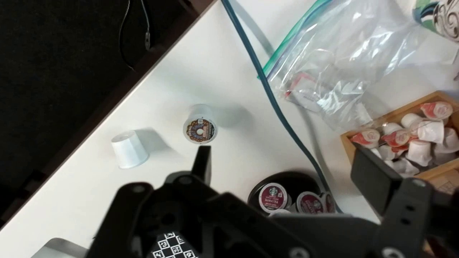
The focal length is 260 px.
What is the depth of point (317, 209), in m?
0.410
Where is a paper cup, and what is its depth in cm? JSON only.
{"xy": [418, 155], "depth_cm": 41.2}
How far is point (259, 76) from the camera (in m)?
0.355
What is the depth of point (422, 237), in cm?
7.9
